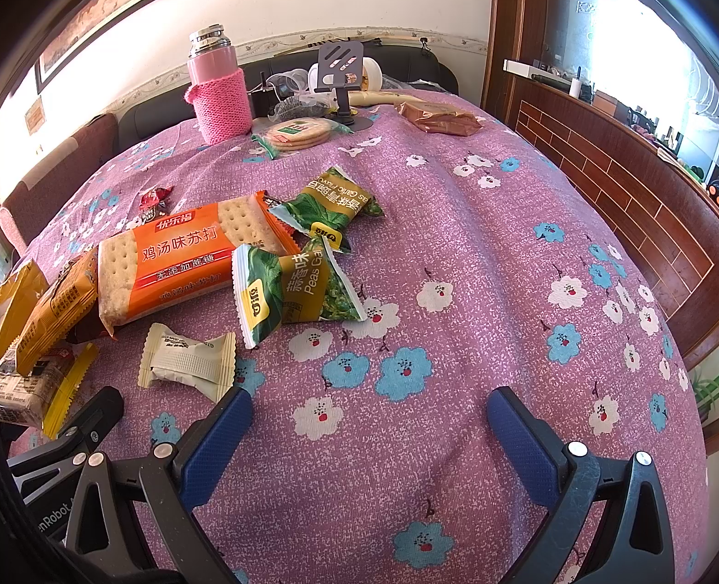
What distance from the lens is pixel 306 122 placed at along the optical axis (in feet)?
0.98

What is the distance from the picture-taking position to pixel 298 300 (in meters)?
0.12

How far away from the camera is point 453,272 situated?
0.15m

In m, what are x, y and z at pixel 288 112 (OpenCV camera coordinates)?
(-0.097, -0.244, 0.317)

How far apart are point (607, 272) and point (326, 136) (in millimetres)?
298

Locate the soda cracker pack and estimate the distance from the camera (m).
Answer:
[186,260], 0.129 m

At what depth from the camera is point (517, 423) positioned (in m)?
0.08

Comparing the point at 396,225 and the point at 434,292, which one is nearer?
the point at 434,292

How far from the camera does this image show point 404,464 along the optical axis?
90mm

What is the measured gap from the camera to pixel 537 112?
747 mm

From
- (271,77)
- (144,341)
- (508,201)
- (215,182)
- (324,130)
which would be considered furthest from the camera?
(271,77)

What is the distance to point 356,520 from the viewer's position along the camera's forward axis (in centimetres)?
7.7

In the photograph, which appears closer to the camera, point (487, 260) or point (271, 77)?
point (487, 260)

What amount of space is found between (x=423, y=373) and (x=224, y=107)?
0.39 meters

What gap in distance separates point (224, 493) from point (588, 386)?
0.17 meters

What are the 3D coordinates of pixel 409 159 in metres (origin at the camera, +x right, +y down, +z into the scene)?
(0.042, -0.115, 0.223)

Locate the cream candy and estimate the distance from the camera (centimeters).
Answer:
(189, 361), 10.5 centimeters

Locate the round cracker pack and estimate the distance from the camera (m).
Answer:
(297, 131), 0.278 m

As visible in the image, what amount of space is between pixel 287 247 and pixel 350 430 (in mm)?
100

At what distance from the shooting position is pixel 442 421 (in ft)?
0.33
